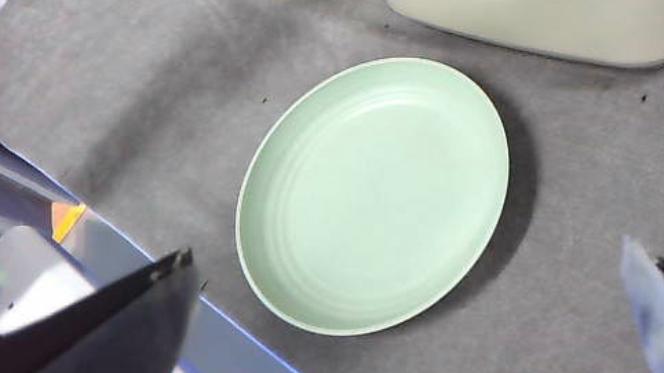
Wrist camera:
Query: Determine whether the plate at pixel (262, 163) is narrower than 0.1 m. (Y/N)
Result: N
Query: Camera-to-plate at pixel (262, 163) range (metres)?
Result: 0.454 m
